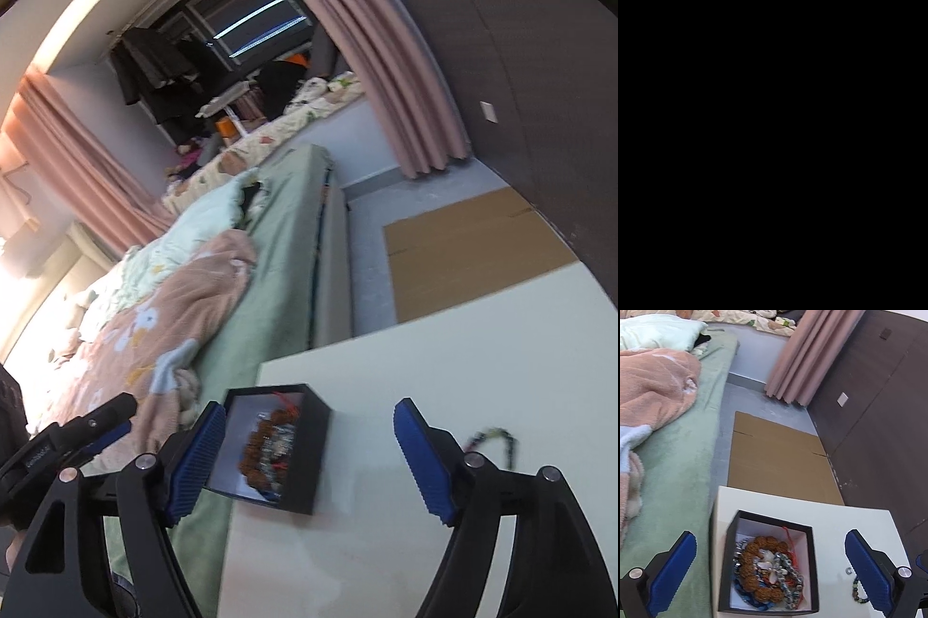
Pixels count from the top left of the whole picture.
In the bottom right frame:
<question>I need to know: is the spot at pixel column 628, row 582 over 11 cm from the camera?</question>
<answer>no</answer>
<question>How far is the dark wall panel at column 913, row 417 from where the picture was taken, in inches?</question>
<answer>Depth: 30.7 in.</answer>
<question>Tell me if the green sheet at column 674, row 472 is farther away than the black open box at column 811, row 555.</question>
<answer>yes</answer>
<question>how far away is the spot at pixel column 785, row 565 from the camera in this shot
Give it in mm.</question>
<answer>Depth: 225 mm.</answer>
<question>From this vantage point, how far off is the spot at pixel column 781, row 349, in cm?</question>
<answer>It's roughly 146.6 cm from the lens.</answer>
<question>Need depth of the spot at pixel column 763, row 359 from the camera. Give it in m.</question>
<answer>It's 1.523 m away.</answer>
